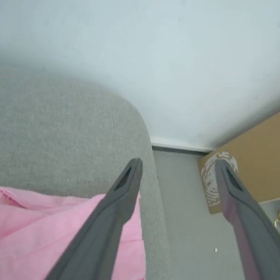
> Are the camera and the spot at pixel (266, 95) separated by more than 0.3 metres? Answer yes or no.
yes
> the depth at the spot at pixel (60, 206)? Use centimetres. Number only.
21
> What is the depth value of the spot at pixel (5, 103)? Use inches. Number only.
11
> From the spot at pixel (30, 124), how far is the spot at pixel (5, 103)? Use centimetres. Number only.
4
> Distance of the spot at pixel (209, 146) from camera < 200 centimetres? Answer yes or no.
yes
